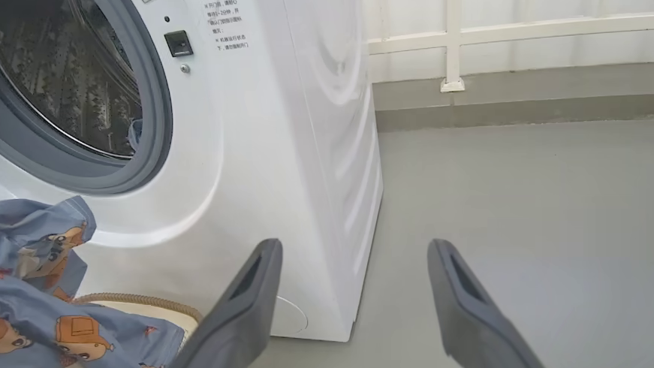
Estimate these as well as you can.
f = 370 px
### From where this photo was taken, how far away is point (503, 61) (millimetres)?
1056 millimetres.

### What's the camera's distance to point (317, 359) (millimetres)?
530 millimetres.

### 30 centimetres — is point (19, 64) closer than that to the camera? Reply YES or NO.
NO.

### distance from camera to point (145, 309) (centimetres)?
52.6 centimetres.

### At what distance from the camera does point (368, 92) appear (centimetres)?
65.9 centimetres.

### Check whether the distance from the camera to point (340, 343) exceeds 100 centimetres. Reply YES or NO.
NO.

